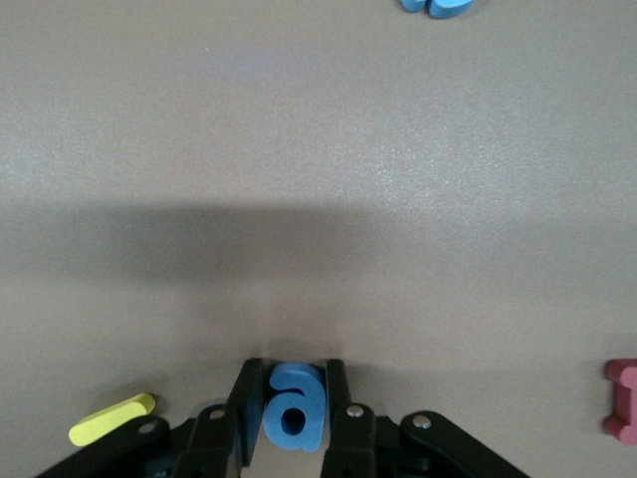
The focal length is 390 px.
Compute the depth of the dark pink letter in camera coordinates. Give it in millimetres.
151 millimeters
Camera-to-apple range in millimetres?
apple not found
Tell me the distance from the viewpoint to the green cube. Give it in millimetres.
not in frame
